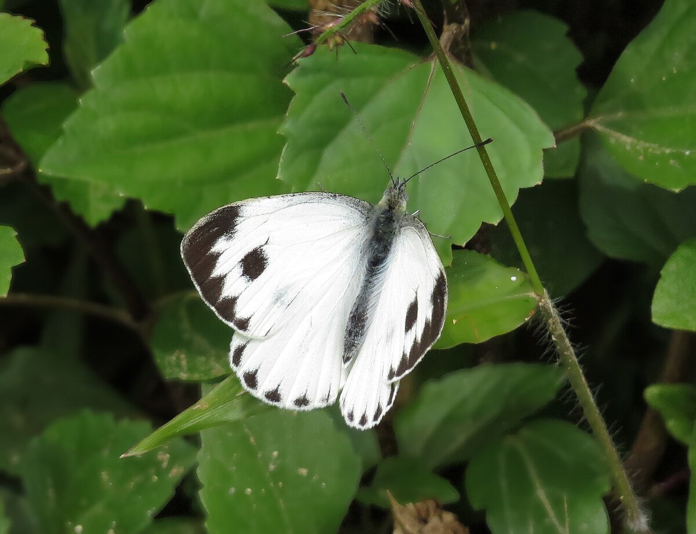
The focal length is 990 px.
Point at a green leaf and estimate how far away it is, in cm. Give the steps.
Location: (401, 145)
Opposite edges: (291, 105), (542, 173)
Size in the image = sqrt((542 - 291)^2 + (173 - 105)^2) = 260 px
Real size ≈ 3.6 cm
Distance from the camera = focal length * real size / size in the image = 990 * 3.6 / 260 = 13.7 cm
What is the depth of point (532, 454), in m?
0.148
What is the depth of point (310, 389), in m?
0.136
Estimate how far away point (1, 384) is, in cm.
18.8
